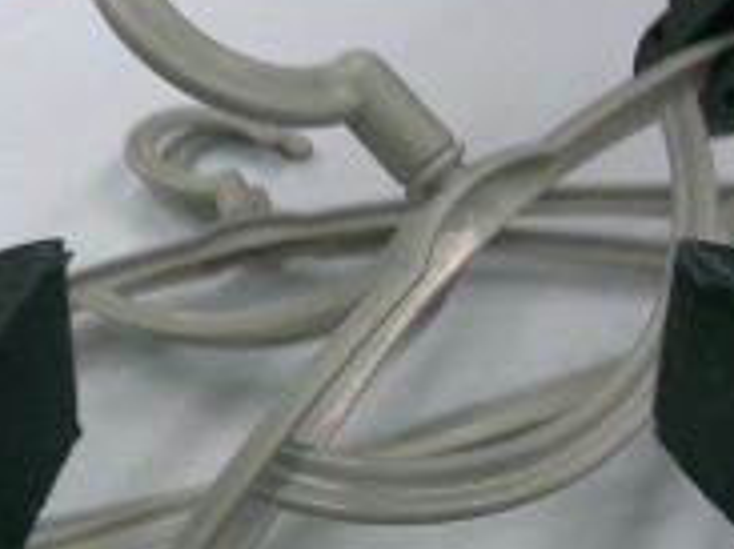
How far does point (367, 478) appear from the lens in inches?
6.04

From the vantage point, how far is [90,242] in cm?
31.9

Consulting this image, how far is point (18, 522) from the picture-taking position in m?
0.080

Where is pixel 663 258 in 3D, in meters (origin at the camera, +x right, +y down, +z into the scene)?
(0.102, -0.006, 0.311)

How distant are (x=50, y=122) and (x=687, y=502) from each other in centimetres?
28.5

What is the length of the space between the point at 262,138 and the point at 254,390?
0.410 feet

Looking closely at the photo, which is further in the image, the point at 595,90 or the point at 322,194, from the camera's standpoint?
the point at 595,90

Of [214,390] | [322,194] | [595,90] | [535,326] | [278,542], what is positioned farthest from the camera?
[595,90]

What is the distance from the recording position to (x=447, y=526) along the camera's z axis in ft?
0.823

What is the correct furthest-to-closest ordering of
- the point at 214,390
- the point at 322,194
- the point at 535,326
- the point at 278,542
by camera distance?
the point at 322,194, the point at 535,326, the point at 214,390, the point at 278,542

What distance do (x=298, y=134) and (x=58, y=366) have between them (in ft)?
0.926

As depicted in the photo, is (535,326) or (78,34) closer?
(535,326)

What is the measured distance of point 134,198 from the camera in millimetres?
336

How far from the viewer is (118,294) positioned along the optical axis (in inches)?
10.66

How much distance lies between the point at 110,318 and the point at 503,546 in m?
0.133

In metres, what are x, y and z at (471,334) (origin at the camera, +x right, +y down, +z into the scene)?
(0.034, 0.020, 0.300)

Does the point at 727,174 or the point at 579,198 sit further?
the point at 727,174

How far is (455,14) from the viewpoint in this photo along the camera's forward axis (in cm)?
44.7

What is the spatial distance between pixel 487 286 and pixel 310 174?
88 millimetres

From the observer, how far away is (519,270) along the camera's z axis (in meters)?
0.322

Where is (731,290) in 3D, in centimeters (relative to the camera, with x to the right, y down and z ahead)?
(3.6, 0.1, 9.0)

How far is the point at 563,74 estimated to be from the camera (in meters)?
0.412

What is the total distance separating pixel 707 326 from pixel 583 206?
0.225 meters
